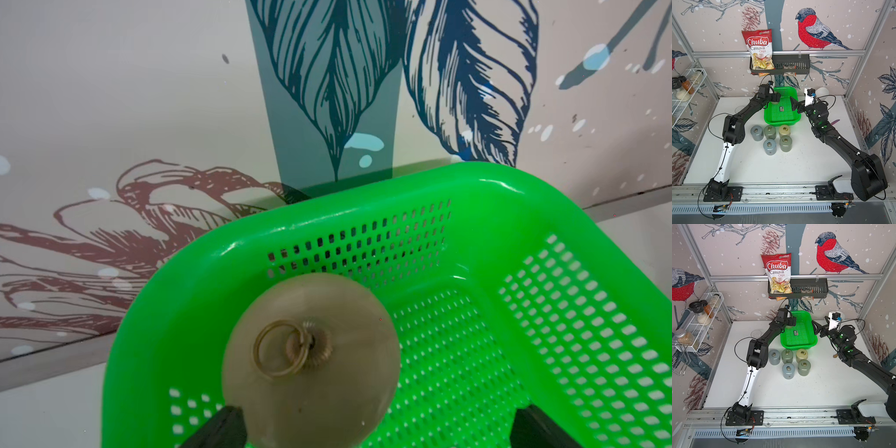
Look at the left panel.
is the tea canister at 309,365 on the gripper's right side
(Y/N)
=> N
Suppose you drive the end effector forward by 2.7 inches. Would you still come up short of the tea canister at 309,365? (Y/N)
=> N
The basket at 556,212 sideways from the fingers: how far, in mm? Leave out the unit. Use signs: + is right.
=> +118
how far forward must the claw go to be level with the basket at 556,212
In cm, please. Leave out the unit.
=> 12.4
